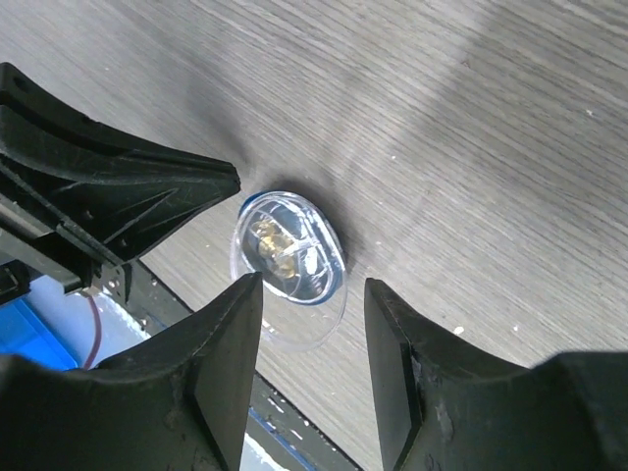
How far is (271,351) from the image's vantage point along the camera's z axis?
344mm

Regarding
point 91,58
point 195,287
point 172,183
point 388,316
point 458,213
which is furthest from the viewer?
point 195,287

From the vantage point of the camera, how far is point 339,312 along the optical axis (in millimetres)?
270

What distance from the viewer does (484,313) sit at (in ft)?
0.67

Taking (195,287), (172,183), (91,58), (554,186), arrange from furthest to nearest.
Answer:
(195,287) > (91,58) > (172,183) > (554,186)

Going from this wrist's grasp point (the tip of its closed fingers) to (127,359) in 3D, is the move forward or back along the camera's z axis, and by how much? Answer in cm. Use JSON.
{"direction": "back", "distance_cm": 7.2}

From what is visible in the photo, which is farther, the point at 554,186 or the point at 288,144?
the point at 288,144

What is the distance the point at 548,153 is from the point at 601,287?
0.06 meters

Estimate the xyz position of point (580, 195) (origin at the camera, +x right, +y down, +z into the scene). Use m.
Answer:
(0.099, -0.015, 0.156)

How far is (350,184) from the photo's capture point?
0.22 meters

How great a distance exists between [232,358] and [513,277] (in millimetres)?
138

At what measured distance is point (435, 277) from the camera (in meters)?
0.21

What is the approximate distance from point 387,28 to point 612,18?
0.253 feet

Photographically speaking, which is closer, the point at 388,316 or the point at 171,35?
the point at 388,316

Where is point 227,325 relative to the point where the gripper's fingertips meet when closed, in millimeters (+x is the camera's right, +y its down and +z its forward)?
(-19, 4, -51)

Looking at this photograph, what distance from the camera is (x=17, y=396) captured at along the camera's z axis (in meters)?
0.04

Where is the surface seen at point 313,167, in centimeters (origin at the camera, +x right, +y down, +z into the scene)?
(0.0, -3.6, 22.7)

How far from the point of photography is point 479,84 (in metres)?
0.16

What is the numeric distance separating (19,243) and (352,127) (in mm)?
160

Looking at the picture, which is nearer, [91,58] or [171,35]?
[171,35]

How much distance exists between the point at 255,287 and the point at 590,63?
0.13m

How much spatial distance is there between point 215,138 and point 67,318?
56.2 cm

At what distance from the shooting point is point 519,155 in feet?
0.53

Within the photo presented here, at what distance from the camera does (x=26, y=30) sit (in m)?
0.34

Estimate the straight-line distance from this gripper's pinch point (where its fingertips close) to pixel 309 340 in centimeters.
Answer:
16.4

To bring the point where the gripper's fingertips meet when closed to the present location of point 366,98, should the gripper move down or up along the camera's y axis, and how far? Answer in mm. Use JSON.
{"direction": "up", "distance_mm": 79}

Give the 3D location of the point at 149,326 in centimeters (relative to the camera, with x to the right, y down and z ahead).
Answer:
(-18.2, 10.1, 47.0)
